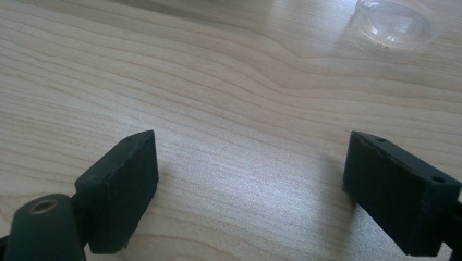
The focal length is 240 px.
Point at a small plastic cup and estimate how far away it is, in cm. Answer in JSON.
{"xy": [401, 24], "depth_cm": 14.9}
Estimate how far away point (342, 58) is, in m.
0.137
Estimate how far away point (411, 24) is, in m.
0.150
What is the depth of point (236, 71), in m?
0.132
